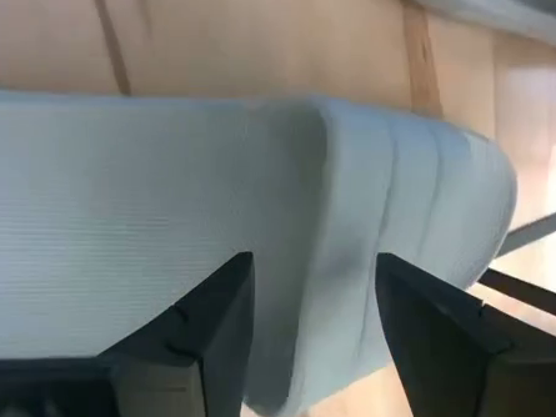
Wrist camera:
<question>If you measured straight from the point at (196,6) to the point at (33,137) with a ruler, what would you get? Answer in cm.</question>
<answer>6.8</answer>
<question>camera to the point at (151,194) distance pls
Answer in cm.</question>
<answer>13.6</answer>
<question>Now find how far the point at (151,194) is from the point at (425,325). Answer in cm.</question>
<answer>9.5</answer>
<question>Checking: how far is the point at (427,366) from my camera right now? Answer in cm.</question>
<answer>7.9</answer>
